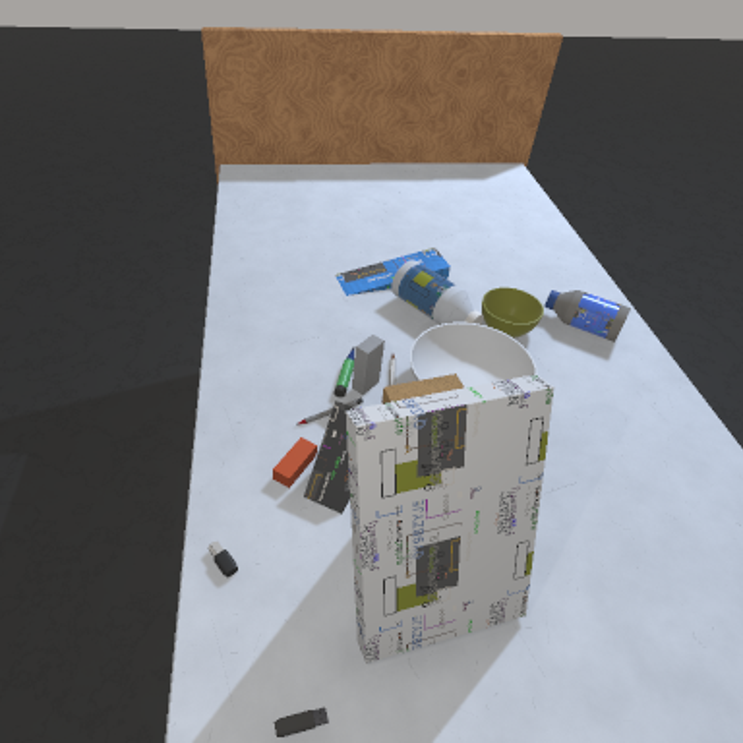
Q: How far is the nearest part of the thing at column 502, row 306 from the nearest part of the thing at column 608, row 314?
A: 24 millimeters
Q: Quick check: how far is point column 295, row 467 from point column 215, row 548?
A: 129 millimeters
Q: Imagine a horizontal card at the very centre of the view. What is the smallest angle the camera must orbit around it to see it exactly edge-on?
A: 43 deg
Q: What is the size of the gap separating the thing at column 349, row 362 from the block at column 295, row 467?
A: 98 millimeters
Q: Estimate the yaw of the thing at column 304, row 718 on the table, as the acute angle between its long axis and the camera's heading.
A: 68 deg
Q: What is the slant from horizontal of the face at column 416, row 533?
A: 71 deg
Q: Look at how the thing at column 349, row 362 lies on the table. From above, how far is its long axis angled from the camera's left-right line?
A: 80 deg
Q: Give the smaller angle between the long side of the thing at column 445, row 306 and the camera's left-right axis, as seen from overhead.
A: 46 deg
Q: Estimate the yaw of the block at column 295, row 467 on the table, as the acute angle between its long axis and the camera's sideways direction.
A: 61 deg
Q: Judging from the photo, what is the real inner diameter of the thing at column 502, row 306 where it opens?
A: 89 millimeters
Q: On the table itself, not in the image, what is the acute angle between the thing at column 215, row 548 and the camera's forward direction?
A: 47 deg
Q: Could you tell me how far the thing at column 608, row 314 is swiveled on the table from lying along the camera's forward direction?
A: 65 deg
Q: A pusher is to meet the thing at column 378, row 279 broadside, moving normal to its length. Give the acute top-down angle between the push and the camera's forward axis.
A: 20 deg
